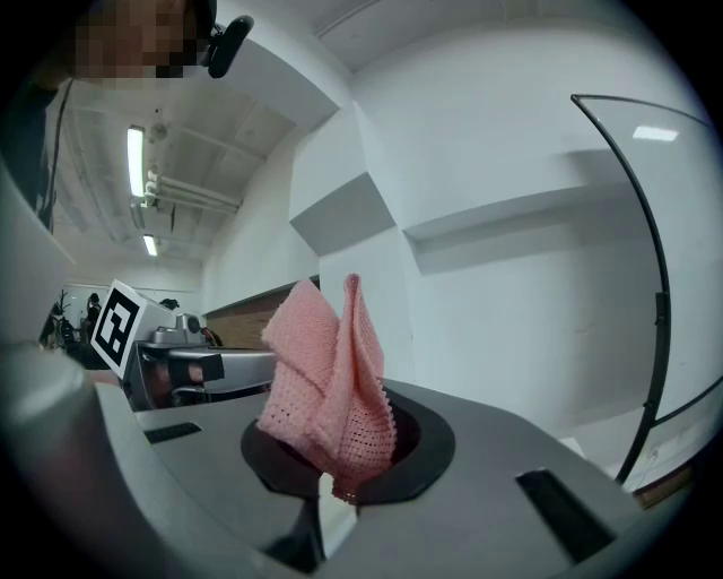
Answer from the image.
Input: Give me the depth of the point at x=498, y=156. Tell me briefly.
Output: Estimated at 37.2 cm.
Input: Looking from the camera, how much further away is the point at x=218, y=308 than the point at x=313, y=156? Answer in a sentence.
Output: Depth difference is 160.3 cm.
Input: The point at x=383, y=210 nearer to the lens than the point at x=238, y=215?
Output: Yes
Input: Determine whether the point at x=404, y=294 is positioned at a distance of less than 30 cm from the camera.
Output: No
